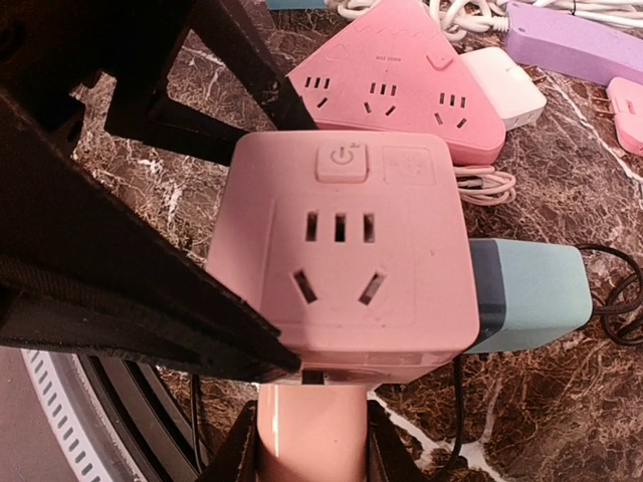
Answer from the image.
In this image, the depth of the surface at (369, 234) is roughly 7.5 cm.
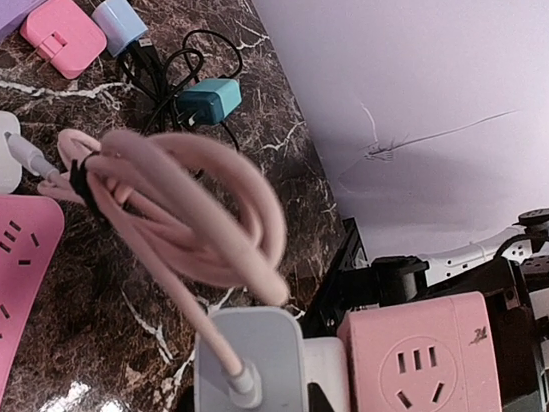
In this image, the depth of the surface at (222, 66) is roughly 41.9 cm.
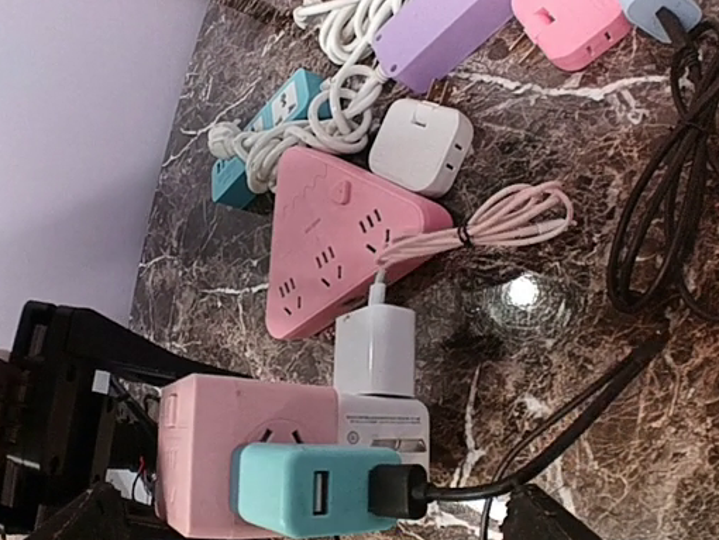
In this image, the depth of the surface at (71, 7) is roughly 61.7 cm.
